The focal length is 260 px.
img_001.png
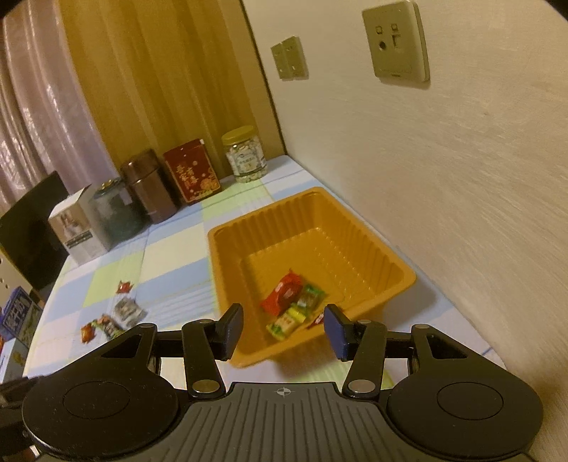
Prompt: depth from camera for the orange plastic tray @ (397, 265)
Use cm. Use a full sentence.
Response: The orange plastic tray @ (397, 265) sits 27.4 cm from the camera.

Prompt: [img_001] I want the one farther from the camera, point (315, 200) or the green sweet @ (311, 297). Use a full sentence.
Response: Comparing how far point (315, 200) and the green sweet @ (311, 297) are from the camera, the farther is point (315, 200).

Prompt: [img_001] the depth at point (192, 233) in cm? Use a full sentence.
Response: Point (192, 233) has a depth from the camera of 58.8 cm.

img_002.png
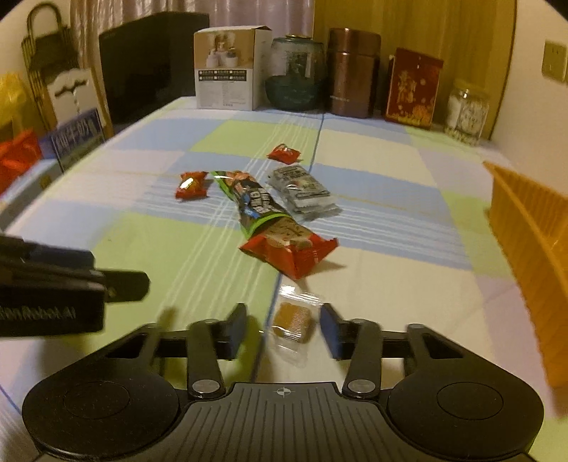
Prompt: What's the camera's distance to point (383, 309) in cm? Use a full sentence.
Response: The camera sees point (383, 309) at a depth of 17.3 cm.

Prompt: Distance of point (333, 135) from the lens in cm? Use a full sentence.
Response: The distance between the camera and point (333, 135) comes out to 40.9 cm.

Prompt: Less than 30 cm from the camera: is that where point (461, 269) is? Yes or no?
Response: Yes

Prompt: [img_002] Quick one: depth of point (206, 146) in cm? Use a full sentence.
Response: From where the picture was taken, point (206, 146) is about 36.1 cm away.

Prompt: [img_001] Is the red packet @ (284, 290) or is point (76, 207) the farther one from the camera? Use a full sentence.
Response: Out of the red packet @ (284, 290) and point (76, 207), the one further from the camera is point (76, 207).

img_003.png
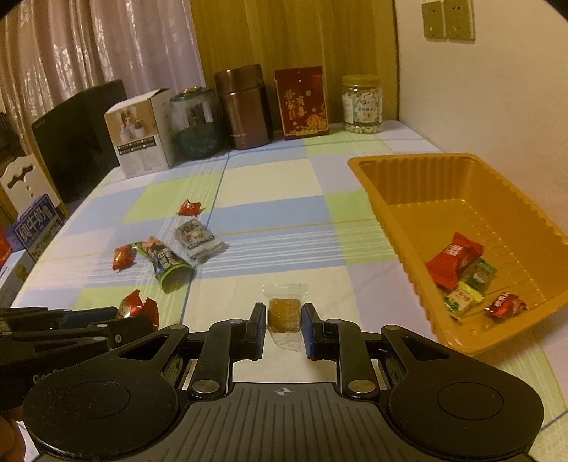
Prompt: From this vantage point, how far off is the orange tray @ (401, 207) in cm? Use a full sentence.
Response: The orange tray @ (401, 207) lies at roughly 33.5 cm from the camera.

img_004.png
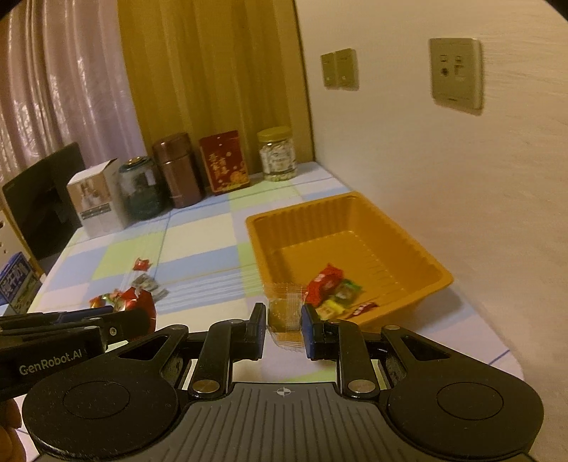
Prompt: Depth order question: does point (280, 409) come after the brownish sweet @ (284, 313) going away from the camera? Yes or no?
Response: No

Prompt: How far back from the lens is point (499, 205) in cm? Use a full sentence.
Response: Point (499, 205) appears at a camera distance of 22.4 cm.

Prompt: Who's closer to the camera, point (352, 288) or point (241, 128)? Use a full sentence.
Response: Comparing point (352, 288) with point (241, 128), the nearer to the camera is point (352, 288).

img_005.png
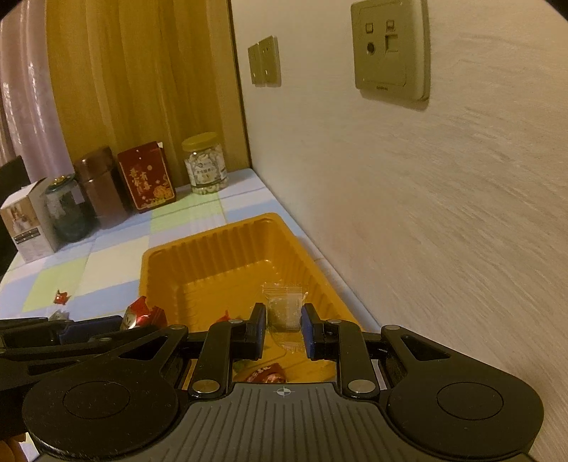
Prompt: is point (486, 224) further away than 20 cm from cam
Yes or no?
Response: No

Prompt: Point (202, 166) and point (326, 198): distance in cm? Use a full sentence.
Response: The distance of point (202, 166) from point (326, 198) is about 37.2 cm.

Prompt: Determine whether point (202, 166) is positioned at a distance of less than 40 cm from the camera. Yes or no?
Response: No

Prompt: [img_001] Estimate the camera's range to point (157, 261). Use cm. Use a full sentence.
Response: In camera coordinates, point (157, 261) has a depth of 54.3 cm.

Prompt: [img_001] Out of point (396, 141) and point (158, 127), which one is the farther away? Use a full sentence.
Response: Comparing point (158, 127) and point (396, 141), the more distant object is point (158, 127).

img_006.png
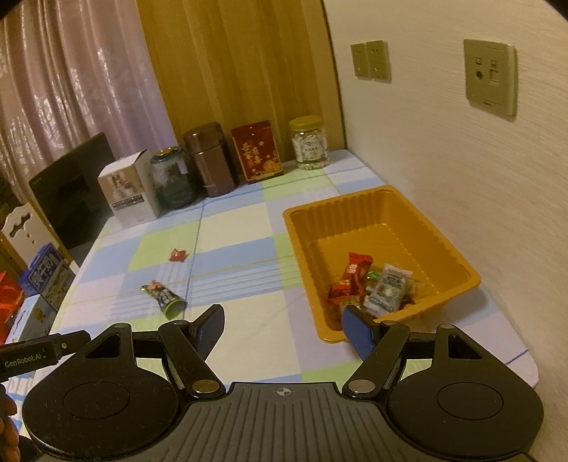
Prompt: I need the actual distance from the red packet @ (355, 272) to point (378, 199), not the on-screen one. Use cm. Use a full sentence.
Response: The red packet @ (355, 272) and point (378, 199) are 17.3 cm apart.

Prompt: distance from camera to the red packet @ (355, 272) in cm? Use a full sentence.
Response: In camera coordinates, the red packet @ (355, 272) has a depth of 36.3 cm.

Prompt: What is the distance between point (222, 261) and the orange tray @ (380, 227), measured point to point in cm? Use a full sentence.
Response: Point (222, 261) and the orange tray @ (380, 227) sit about 30.6 cm from each other.

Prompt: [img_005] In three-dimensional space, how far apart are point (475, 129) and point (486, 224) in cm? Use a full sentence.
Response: The direct distance between point (475, 129) and point (486, 224) works out to 5.9 cm.

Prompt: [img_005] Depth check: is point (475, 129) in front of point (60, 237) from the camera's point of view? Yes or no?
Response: Yes

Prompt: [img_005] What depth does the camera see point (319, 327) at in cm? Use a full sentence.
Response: The range from the camera to point (319, 327) is 10.0 cm.

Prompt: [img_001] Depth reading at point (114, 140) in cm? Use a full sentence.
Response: The camera sees point (114, 140) at a depth of 60.7 cm.

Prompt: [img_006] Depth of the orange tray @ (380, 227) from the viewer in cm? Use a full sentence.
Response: Relative to the camera, the orange tray @ (380, 227) sits at a depth of 47.2 cm.

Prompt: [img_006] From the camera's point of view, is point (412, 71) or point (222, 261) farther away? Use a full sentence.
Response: For point (222, 261) versus point (412, 71), the deeper object is point (222, 261).

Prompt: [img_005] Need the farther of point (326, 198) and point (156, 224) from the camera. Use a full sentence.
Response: Between point (326, 198) and point (156, 224), the more distant from the lens is point (156, 224).

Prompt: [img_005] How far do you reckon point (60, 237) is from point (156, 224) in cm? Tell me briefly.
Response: Straight-line distance, point (60, 237) to point (156, 224): 32.4 cm.

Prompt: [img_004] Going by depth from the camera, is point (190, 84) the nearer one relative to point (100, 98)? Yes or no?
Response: Yes

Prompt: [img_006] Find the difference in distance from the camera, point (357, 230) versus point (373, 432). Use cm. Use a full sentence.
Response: Point (357, 230) sits deeper in the scene than point (373, 432), by 43.8 cm.

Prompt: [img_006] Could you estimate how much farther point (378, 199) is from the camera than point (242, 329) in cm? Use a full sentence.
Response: The distance from the camera to point (378, 199) minus the distance to point (242, 329) comes out to 9.7 cm.

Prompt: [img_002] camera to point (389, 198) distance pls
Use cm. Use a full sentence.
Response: Relative to the camera, point (389, 198) sits at a depth of 27.5 cm.

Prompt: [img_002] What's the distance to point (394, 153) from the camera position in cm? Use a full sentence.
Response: The camera is separated from point (394, 153) by 37.2 cm.

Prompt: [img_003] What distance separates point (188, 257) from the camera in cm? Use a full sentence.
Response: The estimated depth of point (188, 257) from the camera is 31.8 cm.

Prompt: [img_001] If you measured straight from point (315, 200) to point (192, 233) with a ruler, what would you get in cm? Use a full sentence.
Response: A straight line from point (315, 200) to point (192, 233) would be 30.2 cm long.

